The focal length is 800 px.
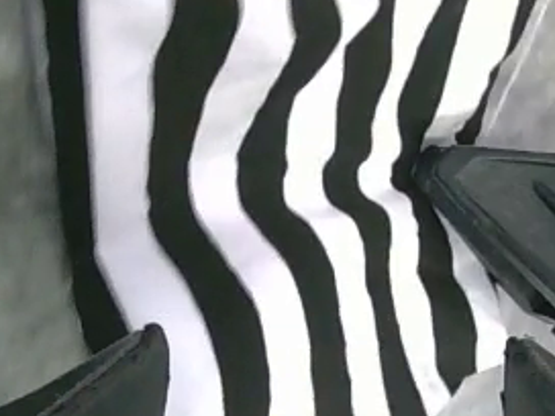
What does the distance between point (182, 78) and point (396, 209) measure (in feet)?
0.366

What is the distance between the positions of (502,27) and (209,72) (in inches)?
4.67

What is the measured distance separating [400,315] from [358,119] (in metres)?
0.082

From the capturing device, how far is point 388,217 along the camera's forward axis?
0.285 metres

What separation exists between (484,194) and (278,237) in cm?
7.6

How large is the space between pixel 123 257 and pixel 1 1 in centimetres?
6.7

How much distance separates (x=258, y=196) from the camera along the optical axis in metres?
0.239

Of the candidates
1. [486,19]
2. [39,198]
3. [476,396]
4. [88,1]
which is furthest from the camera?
[476,396]

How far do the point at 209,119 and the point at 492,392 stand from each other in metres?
0.284

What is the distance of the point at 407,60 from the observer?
268 millimetres

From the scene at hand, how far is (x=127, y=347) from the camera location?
0.440 feet

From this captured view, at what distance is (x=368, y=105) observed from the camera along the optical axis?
10.37 inches

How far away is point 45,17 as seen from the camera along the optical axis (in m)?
0.190

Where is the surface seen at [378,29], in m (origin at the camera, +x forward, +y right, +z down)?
(0.252, 0.032, -0.056)

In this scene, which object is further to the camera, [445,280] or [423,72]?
[445,280]

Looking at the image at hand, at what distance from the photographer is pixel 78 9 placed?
18.4 cm

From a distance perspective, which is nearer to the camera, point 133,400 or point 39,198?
point 133,400

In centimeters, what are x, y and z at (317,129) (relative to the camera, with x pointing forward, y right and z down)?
(25.1, 1.3, -2.4)

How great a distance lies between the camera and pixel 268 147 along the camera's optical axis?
9.35 inches

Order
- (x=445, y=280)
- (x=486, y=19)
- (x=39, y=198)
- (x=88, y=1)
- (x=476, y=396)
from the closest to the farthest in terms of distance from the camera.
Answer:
(x=88, y=1)
(x=39, y=198)
(x=486, y=19)
(x=445, y=280)
(x=476, y=396)

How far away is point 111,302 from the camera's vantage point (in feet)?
0.695

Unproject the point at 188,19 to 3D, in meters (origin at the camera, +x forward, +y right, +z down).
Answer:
(0.198, -0.021, -0.045)
